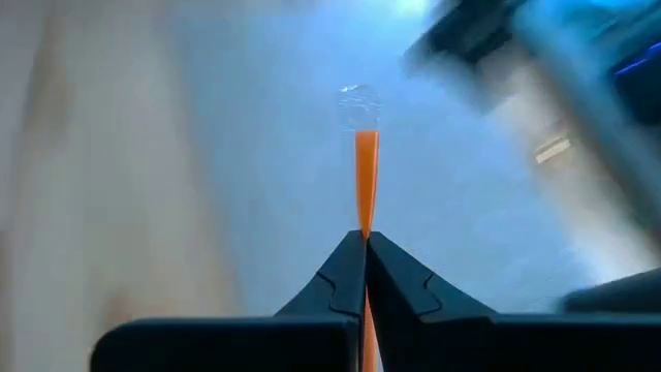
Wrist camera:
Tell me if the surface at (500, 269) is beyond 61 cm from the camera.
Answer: Nope
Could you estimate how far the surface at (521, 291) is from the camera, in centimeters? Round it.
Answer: Maybe 32 cm.
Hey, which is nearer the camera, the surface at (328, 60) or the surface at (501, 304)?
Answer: The surface at (501, 304) is the nearer one.
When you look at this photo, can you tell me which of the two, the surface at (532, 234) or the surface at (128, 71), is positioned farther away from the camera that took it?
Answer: I think the surface at (532, 234).
